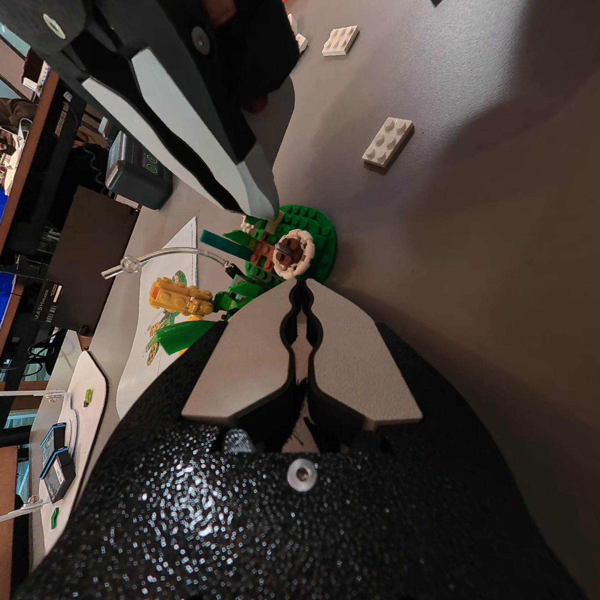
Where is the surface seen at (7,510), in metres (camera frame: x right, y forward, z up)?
(-0.468, 0.404, -0.338)

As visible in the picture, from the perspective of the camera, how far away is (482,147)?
0.109 meters

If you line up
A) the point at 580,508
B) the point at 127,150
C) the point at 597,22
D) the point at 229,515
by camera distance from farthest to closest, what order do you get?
the point at 127,150 → the point at 597,22 → the point at 580,508 → the point at 229,515

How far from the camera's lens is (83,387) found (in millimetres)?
360

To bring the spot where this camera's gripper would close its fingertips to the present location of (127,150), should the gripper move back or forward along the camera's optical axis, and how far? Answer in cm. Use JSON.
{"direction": "forward", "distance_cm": 14.6}

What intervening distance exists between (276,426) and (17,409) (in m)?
3.122

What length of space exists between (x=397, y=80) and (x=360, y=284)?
12.0 centimetres

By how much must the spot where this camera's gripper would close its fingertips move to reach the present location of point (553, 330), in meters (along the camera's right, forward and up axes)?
(0.084, -0.060, -0.020)

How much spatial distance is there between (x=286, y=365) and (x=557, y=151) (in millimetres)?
125

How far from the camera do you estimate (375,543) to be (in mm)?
41

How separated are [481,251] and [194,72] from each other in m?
0.117

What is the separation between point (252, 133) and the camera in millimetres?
104

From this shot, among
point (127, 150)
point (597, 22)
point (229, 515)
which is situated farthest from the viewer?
point (127, 150)

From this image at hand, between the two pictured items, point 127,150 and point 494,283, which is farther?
point 127,150

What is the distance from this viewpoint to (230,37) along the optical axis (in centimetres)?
8.2

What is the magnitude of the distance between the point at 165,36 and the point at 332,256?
0.334ft

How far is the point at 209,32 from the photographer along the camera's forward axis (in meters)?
0.071

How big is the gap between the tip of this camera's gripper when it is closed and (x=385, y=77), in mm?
133

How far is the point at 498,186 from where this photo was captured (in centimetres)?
10.2

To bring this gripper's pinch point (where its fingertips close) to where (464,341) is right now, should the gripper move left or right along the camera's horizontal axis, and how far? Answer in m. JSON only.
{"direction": "right", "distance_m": 0.064}

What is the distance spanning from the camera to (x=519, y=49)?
4.24 inches

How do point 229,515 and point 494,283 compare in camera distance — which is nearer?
point 229,515

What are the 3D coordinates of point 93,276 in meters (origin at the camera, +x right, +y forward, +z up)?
(-0.378, 0.461, 0.043)

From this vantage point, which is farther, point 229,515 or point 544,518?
point 544,518

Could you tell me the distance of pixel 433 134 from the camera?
12.4 cm

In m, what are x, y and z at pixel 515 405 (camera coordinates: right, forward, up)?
(0.073, 0.086, -0.036)

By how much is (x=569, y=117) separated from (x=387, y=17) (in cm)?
13.6
